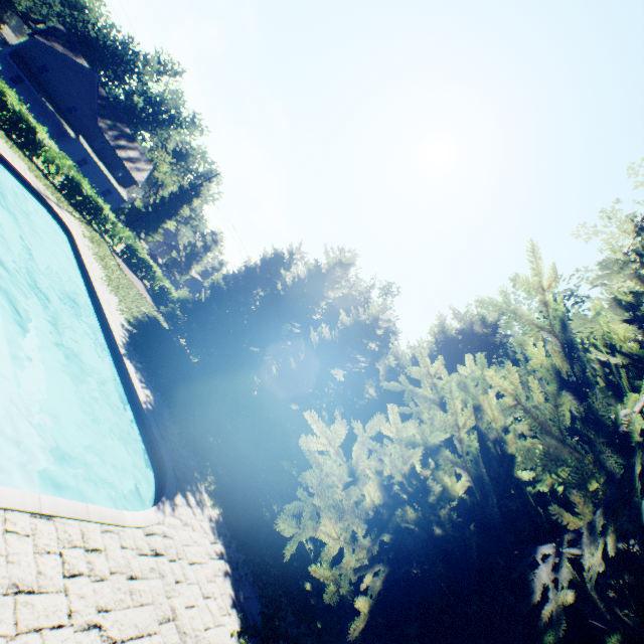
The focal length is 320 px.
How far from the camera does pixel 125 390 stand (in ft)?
34.3

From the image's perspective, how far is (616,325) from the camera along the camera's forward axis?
7.39 m

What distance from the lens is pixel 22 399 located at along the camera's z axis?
9.12 m

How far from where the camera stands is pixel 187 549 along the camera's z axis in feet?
22.2

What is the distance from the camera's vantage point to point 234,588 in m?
7.41

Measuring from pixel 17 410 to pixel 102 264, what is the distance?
12.9 m

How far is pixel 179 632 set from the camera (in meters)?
5.03

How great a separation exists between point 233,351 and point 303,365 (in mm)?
5834

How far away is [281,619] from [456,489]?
746 cm

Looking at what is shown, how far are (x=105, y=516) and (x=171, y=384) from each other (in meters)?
9.51

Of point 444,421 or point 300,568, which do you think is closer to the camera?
point 444,421

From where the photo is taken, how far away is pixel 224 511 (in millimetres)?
9781

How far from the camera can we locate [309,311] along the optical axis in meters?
22.7

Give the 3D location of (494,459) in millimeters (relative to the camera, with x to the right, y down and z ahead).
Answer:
(3224, 2566, 6016)

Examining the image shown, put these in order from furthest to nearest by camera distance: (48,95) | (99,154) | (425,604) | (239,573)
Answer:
(99,154) > (48,95) > (239,573) > (425,604)

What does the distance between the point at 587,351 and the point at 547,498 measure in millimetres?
4278

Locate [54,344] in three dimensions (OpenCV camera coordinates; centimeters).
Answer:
(-1046, 89, 1261)

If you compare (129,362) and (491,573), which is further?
(129,362)

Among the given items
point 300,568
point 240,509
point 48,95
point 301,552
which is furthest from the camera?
point 48,95

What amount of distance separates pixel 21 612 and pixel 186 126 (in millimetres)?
81742

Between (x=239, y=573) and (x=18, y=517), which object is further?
(x=239, y=573)

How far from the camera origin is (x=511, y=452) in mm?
5492

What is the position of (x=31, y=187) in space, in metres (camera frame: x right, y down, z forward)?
(-15.59, -7.22, 17.30)
